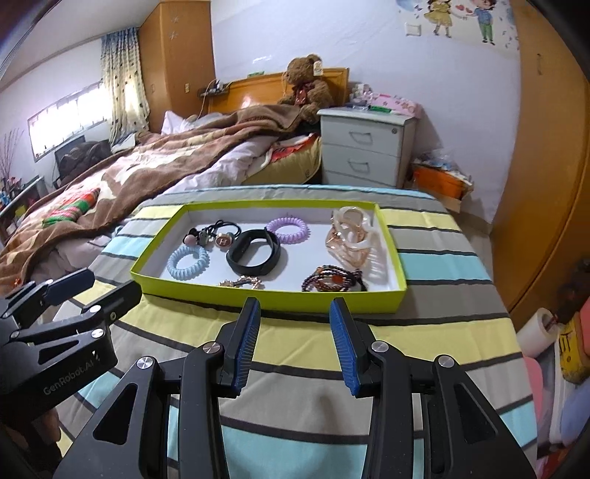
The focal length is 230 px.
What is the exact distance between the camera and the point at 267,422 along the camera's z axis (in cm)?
12.4

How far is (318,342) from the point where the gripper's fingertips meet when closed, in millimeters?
65

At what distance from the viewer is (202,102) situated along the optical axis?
1.761m

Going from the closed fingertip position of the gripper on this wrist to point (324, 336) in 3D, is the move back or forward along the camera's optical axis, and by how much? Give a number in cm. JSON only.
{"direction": "forward", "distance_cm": 5.0}

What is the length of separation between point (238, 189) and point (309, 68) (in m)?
1.017

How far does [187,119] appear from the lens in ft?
5.496

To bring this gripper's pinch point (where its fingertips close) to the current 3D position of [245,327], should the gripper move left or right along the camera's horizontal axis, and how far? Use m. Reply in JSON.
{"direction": "left", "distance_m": 0.022}

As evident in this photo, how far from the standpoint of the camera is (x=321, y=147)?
1.010 m

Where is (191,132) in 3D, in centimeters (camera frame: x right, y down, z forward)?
(-64.7, -73.4, 120.5)

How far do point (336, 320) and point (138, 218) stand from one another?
426 millimetres

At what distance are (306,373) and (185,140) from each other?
4.456ft

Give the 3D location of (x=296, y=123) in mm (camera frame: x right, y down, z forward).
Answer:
(16, -627, 1031)

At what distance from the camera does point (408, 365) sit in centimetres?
6.5

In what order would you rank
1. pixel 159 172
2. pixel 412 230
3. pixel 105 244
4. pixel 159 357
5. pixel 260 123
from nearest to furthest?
pixel 159 357, pixel 412 230, pixel 105 244, pixel 159 172, pixel 260 123

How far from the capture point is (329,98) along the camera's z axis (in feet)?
3.370

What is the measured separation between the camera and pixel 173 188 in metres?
0.582

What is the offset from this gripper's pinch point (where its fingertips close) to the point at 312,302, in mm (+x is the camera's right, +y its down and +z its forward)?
(14, 9, 55)

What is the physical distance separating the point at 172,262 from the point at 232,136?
0.781 m

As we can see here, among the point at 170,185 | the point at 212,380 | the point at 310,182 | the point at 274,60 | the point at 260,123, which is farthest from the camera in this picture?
the point at 274,60

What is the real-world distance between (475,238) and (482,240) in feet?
0.188

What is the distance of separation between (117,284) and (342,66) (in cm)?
156.8

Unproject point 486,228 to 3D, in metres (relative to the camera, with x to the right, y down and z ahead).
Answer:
(1.211, -0.122, 1.038)

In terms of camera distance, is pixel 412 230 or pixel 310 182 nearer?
pixel 412 230

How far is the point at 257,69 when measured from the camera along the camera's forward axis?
1.439 meters

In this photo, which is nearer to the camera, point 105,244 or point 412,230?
point 412,230

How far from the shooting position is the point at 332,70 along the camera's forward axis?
1.057 meters

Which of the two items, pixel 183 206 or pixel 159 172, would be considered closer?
pixel 183 206
